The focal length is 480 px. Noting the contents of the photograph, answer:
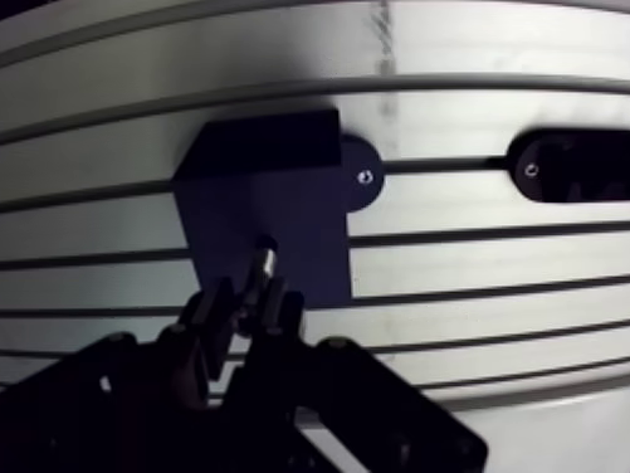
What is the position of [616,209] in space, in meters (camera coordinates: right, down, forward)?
(0.203, -0.020, 0.279)

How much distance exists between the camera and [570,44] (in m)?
0.222

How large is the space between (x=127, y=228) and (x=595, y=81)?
30.5 centimetres

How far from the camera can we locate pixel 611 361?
0.368 meters

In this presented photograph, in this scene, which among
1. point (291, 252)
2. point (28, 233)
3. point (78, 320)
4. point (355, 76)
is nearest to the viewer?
point (291, 252)

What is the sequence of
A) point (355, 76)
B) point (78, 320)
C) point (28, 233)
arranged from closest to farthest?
point (355, 76), point (28, 233), point (78, 320)

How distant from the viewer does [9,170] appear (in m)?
0.274

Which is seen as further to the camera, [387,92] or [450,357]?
[450,357]

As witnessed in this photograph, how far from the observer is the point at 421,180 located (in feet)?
0.900

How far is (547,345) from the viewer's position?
35.1 centimetres

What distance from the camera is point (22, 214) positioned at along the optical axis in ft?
0.963

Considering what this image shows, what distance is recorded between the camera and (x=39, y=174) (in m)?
0.276

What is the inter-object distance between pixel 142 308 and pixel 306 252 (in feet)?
0.607

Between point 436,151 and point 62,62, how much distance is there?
0.221m

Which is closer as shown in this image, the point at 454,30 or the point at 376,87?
the point at 454,30

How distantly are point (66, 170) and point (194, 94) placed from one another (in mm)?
99

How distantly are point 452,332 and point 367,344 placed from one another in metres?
0.063

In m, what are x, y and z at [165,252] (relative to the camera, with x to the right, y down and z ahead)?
(-0.101, 0.010, 0.314)

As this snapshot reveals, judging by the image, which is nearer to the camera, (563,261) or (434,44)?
(434,44)

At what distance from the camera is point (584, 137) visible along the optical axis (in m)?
0.246

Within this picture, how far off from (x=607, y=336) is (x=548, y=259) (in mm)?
118

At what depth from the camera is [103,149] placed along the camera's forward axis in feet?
0.873

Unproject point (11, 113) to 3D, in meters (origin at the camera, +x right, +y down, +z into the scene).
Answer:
(-0.190, -0.077, 0.251)
